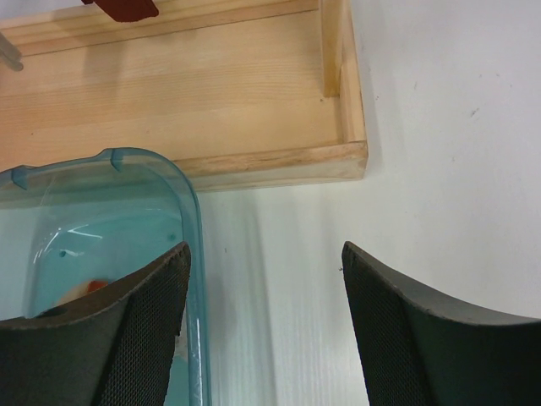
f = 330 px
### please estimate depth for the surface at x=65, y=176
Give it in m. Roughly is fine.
Estimated at 0.31 m.

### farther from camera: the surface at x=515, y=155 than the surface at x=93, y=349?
yes

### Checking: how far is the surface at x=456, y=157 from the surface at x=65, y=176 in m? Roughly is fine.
Roughly 0.37 m in a straight line.

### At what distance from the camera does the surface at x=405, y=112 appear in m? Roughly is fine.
The depth is 0.34 m.

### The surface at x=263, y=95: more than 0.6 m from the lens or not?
no

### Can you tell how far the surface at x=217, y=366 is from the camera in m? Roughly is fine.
Approximately 0.30 m.

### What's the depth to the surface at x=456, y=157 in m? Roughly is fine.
0.32 m from the camera.

